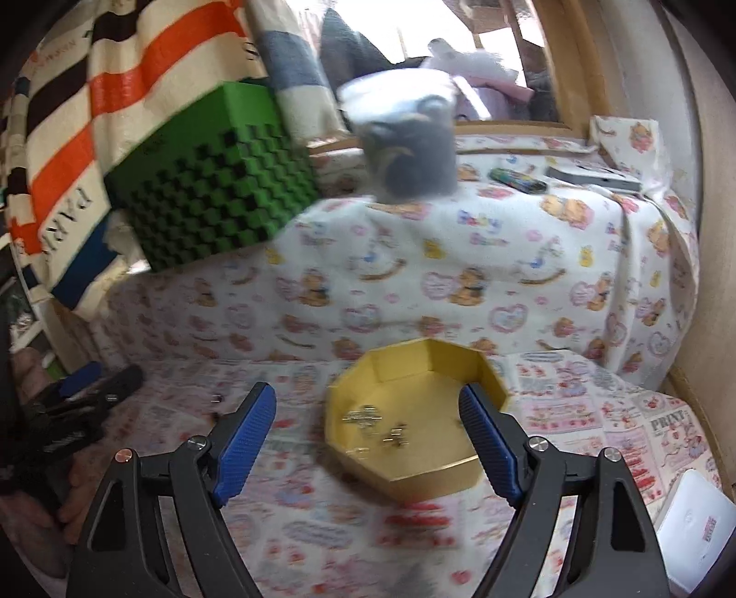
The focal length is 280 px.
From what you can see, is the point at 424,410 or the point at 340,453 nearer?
the point at 340,453

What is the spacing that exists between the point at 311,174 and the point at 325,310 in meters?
0.149

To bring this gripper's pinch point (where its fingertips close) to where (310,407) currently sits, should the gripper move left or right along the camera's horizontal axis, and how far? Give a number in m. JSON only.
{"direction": "left", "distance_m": 0.053}

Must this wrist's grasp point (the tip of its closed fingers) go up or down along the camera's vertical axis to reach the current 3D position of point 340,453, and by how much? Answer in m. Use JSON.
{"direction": "down", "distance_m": 0.052}

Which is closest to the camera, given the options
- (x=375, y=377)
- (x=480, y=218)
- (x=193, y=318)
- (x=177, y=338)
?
(x=480, y=218)

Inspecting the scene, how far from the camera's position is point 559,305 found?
0.679 feet

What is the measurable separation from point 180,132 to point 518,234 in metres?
0.271

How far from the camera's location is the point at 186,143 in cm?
15.7

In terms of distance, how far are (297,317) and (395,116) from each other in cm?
19.7

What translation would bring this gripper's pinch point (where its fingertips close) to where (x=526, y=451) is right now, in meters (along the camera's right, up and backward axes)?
(0.046, -0.005, 0.063)

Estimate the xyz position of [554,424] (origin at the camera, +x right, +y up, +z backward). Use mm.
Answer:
(140, -86, -166)

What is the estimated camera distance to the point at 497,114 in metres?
0.293

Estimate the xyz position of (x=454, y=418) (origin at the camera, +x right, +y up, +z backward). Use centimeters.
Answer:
(6.6, -8.3, -19.8)

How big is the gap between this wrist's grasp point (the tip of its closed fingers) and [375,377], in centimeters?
11.5

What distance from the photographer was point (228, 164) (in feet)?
0.548

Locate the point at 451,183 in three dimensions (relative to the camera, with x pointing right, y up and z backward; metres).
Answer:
(0.066, 0.101, -0.203)

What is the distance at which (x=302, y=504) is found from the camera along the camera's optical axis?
0.519ft

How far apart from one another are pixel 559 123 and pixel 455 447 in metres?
0.399

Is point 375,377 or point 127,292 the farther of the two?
point 127,292

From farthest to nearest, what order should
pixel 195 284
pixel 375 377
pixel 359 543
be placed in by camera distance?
1. pixel 195 284
2. pixel 375 377
3. pixel 359 543

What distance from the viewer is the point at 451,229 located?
0.624 ft

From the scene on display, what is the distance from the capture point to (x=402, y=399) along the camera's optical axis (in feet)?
0.744

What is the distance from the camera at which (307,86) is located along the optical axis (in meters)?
0.184

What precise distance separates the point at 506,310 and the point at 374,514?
19.2 centimetres

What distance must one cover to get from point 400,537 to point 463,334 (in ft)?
0.582

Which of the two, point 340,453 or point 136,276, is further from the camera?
point 136,276

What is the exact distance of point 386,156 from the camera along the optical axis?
0.628 feet
